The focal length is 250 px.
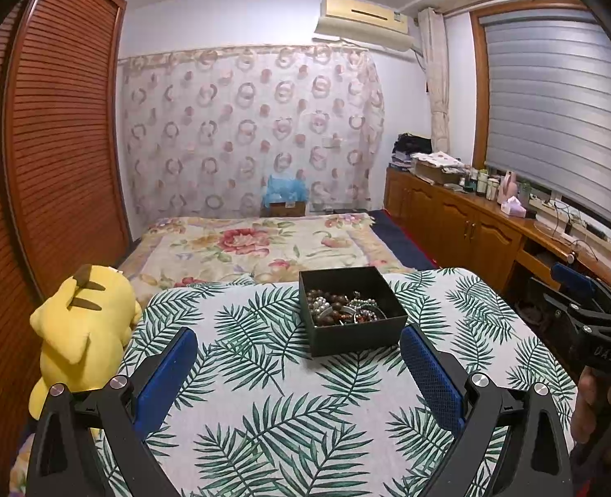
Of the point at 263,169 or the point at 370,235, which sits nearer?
the point at 370,235

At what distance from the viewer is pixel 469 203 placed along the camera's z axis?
1350 millimetres

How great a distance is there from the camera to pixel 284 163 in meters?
2.10

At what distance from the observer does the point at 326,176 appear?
86.01 inches

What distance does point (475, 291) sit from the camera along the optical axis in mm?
434

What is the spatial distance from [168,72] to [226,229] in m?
1.52

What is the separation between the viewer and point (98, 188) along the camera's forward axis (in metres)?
0.82

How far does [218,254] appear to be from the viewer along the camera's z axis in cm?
110.7

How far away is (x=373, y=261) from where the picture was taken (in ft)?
3.58

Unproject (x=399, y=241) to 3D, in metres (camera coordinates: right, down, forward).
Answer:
(0.495, -0.040, 1.279)

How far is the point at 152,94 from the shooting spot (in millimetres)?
1525

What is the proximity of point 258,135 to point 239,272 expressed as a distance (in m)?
1.41

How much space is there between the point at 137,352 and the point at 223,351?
13.4 cm

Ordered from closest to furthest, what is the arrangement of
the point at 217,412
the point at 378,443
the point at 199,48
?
the point at 378,443, the point at 217,412, the point at 199,48

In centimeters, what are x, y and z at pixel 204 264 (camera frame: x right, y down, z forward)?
(-43.0, 6.8, 102.4)

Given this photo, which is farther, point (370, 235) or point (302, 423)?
point (370, 235)

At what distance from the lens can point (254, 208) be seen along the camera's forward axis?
7.139 ft

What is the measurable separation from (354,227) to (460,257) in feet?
2.49

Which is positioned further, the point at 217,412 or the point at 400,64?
the point at 400,64

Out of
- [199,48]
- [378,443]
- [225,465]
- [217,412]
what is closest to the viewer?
[225,465]

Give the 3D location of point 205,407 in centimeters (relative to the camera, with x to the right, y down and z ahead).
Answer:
(-11.2, 17.8, 22.9)

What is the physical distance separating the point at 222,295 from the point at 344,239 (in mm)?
969

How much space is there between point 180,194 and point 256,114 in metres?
0.93
